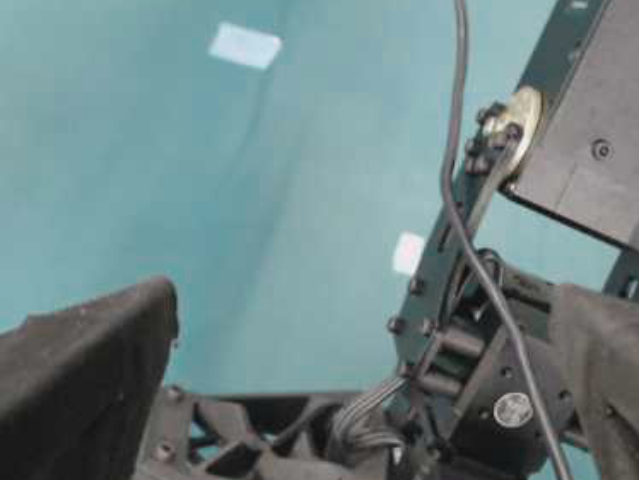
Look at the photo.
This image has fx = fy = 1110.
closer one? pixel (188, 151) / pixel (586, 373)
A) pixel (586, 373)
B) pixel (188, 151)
A
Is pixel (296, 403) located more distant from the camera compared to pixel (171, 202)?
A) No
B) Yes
A
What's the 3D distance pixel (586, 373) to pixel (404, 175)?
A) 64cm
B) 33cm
B
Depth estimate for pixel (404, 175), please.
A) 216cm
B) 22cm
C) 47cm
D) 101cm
C
